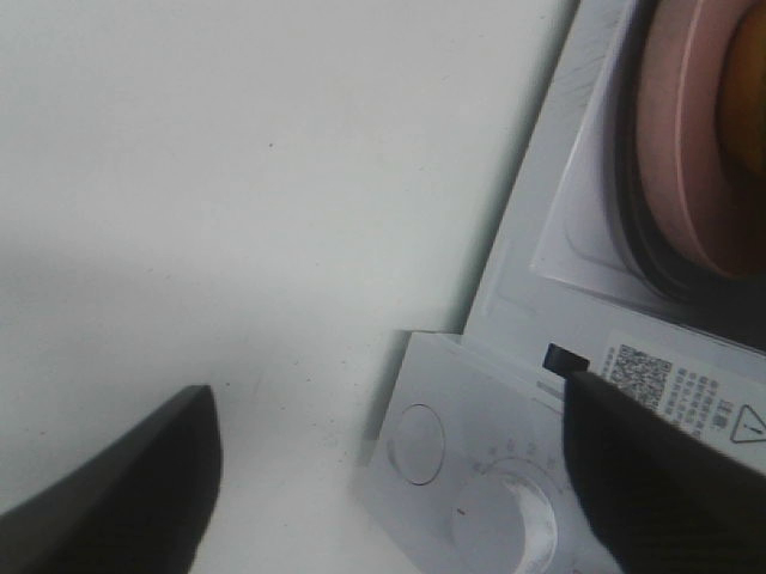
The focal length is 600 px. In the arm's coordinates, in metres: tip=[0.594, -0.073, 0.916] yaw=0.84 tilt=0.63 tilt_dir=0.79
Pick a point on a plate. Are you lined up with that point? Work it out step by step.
Plate: at (676, 144)
Where the gripper would land if lowered straight down: (151, 229)
Error right in the image ≈ 0.195 m
Error up in the image ≈ 0.027 m
Image right, in the arm's axes = (cos(yaw), sin(yaw)) = (cos(0.84), sin(0.84)) = (0.667, 0.745)
Image up, in the arm's axes = (-sin(yaw), cos(yaw)) = (-0.745, 0.667)
Move = error right · image right + error up · image up = 0.195 · (0.667, 0.745) + 0.027 · (-0.745, 0.667) = (0.110, 0.163) m
New position = tip + move = (0.594, -0.073) + (0.110, 0.163) = (0.704, 0.090) m
Distance to move = √(0.110² + 0.163²) = 0.197 m
Lined up (within 0.02 m)? 0.197 ≥ 0.02, so no
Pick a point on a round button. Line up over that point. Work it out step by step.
Round button: at (418, 441)
Where the gripper would land if lowered straight down: (151, 229)
Error right in the image ≈ 0.091 m
Error up in the image ≈ -0.106 m
Image right, in the arm's axes = (cos(yaw), sin(yaw)) = (cos(0.84), sin(0.84)) = (0.667, 0.745)
Image up, in the arm's axes = (-sin(yaw), cos(yaw)) = (-0.745, 0.667)
Move = error right · image right + error up · image up = 0.091 · (0.667, 0.745) + (-0.106) · (-0.745, 0.667) = (0.140, -0.003) m
New position = tip + move = (0.594, -0.073) + (0.140, -0.003) = (0.734, -0.076) m
Distance to move = √(0.140² + (-0.003)²) = 0.140 m
Lined up before moving (within 0.02 m)? 0.140 ≥ 0.02, so no
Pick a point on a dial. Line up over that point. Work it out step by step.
Dial: at (503, 517)
Where the gripper would land if lowered straight down: (151, 229)
Error right in the image ≈ 0.077 m
Error up in the image ≈ -0.092 m
Image right, in the arm's axes = (cos(yaw), sin(yaw)) = (cos(0.84), sin(0.84)) = (0.667, 0.745)
Image up, in the arm's axes = (-sin(yaw), cos(yaw)) = (-0.745, 0.667)
Move = error right · image right + error up · image up = 0.077 · (0.667, 0.745) + (-0.092) · (-0.745, 0.667) = (0.120, -0.004) m
New position = tip + move = (0.594, -0.073) + (0.120, -0.004) = (0.714, -0.077) m
Distance to move = √(0.120² + (-0.004)²) = 0.120 m
Lined up before moving (within 0.02 m)? 0.120 ≥ 0.02, so no
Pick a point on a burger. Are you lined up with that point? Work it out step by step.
Burger: at (749, 96)
Where the gripper would land if lowered straight down: (151, 229)
Error right in the image ≈ 0.276 m
Error up in the image ≈ 0.040 m
Image right, in the arm's axes = (cos(yaw), sin(yaw)) = (cos(0.84), sin(0.84)) = (0.667, 0.745)
Image up, in the arm's axes = (-sin(yaw), cos(yaw)) = (-0.745, 0.667)
Move = error right · image right + error up · image up = 0.276 · (0.667, 0.745) + 0.040 · (-0.745, 0.667) = (0.154, 0.232) m
New position = tip + move = (0.594, -0.073) + (0.154, 0.232) = (0.748, 0.159) m
Distance to move = √(0.154² + 0.232²) = 0.278 m
Lined up (within 0.02 m)? 0.278 ≥ 0.02, so no
